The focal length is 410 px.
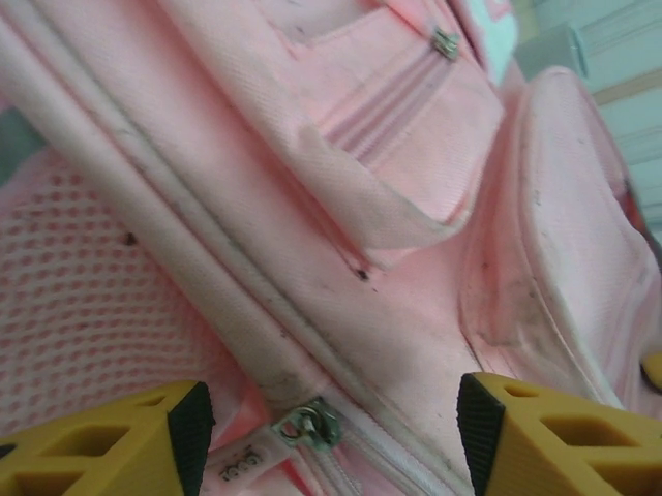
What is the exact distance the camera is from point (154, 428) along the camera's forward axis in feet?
0.225

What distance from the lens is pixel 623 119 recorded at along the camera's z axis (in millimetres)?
664

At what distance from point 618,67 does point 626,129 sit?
0.330 feet

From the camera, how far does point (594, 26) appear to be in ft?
2.173

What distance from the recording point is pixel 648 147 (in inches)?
25.63

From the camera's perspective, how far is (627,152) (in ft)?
2.198

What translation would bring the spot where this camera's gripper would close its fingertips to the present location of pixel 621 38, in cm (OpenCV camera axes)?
(46.8, -36.9, 54.9)

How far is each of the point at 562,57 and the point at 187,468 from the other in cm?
52.2

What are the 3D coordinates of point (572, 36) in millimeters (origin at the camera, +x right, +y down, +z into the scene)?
(264, -228, 432)

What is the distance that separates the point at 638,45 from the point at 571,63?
32.2 centimetres

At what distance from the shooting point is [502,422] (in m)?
0.071

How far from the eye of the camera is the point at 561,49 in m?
0.438

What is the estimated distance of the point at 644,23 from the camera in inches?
24.42

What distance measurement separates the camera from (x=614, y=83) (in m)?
0.660

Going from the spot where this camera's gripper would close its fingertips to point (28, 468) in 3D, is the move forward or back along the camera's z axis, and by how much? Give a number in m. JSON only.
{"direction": "back", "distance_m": 0.035}

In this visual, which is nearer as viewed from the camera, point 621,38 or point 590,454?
point 590,454

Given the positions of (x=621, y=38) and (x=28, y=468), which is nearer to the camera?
(x=28, y=468)

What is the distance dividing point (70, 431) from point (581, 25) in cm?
86.6

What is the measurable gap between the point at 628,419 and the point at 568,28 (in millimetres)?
500

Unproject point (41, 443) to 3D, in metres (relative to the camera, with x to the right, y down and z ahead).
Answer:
(-0.046, 0.031, 0.064)

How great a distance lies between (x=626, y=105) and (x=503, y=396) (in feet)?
2.570

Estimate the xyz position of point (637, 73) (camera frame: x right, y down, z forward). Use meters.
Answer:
(0.493, -0.277, 0.638)

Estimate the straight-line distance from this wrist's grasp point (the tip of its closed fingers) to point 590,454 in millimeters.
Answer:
50
